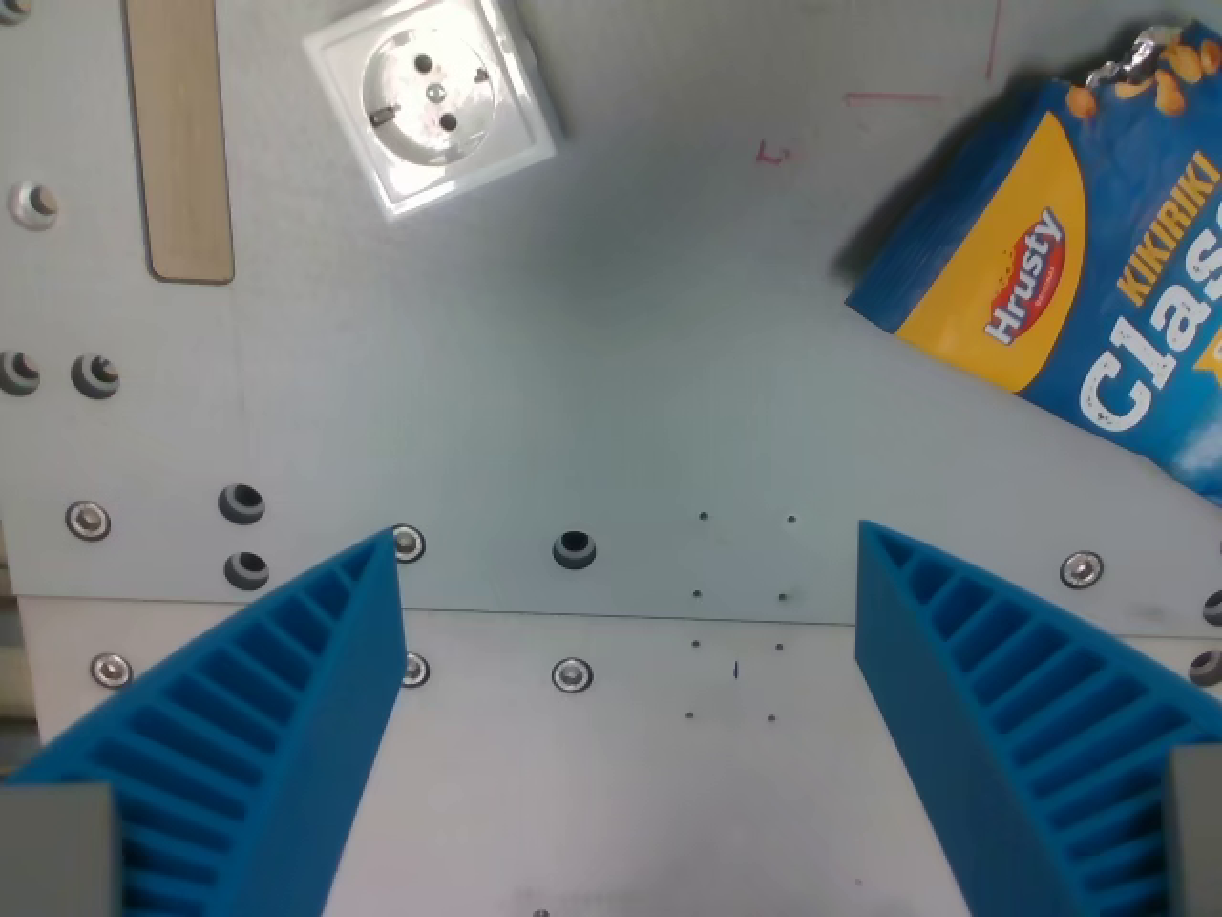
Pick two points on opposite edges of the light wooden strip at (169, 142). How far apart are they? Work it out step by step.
Actual span: about 3.8 cm
Edge pixels: (137, 145), (223, 138)
Span in pixels = sqrt((223 - 137)^2 + (145 - 138)^2) = 86 px
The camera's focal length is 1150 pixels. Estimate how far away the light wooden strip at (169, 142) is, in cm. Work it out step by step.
Distance from the camera = focal length * actual span / span in pixels = 1150 * 3.8 / 86 = 50.8 cm
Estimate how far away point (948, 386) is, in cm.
57.7
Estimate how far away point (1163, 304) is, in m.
0.517
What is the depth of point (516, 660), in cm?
64.4
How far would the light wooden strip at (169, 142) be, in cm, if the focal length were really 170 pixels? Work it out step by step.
Distance from the camera = focal length * actual span / span in pixels = 170 * 3.8 / 86 = 7.5 cm
